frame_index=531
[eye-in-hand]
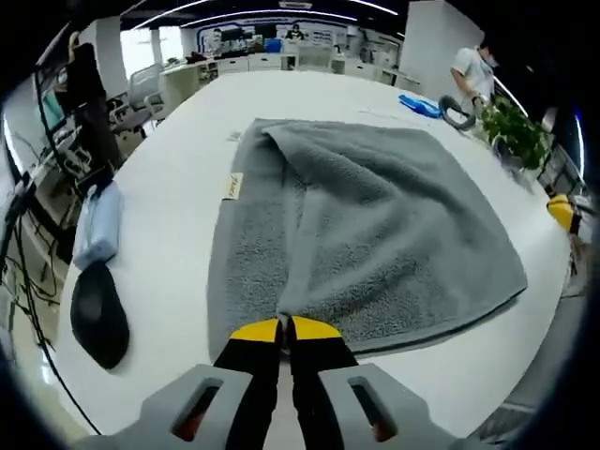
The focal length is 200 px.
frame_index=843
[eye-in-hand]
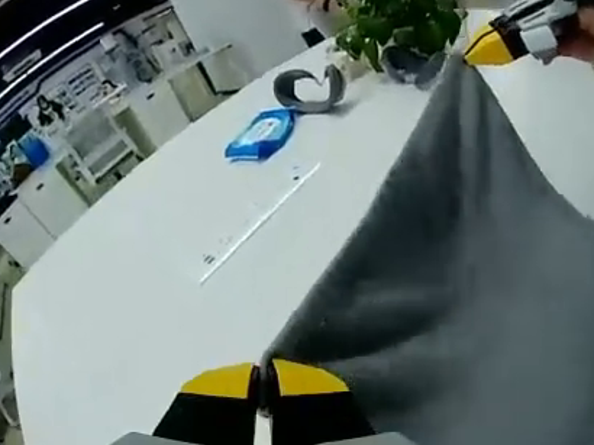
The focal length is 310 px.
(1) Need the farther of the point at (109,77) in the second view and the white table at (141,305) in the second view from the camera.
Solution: Comparing the white table at (141,305) in the second view and the point at (109,77) in the second view, the more distant object is the point at (109,77) in the second view.
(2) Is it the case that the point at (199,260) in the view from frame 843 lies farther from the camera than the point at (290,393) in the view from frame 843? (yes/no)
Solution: Yes
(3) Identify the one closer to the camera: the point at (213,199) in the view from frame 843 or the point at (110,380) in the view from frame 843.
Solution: Between the point at (213,199) in the view from frame 843 and the point at (110,380) in the view from frame 843, the lens is nearest to the point at (110,380) in the view from frame 843.
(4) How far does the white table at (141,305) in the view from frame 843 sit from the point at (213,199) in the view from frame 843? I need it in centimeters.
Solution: The distance from the point at (213,199) in the view from frame 843 to the white table at (141,305) in the view from frame 843 is 23.9 cm.
